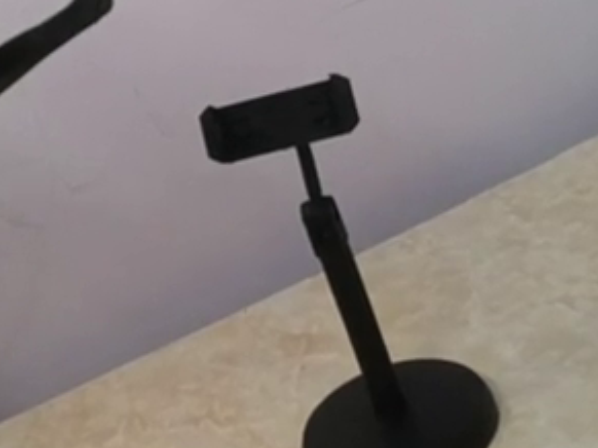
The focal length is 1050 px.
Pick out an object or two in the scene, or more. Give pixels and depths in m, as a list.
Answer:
- empty black phone stand (362, 299): 0.558 m

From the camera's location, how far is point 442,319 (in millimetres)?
698

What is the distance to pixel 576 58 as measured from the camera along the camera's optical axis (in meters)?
0.908

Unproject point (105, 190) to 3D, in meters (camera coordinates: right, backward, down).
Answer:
(-0.149, -0.797, -0.026)

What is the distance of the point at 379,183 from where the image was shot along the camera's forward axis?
87.5cm

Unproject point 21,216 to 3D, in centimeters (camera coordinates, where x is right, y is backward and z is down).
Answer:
(-21.1, -78.1, -0.5)

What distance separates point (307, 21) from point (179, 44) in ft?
0.341

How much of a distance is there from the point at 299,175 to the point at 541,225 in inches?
7.86

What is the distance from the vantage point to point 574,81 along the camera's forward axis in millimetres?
913

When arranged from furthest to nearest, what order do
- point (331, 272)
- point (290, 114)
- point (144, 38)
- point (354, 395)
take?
point (144, 38) → point (354, 395) → point (331, 272) → point (290, 114)

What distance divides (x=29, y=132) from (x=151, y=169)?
9.9 centimetres

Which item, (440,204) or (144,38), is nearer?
(144,38)

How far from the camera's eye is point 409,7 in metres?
0.842

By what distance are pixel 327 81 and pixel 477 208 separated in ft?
1.198

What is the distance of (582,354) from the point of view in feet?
2.000

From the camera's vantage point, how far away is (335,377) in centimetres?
67.7

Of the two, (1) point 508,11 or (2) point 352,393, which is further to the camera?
(1) point 508,11

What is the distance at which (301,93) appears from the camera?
0.495 m
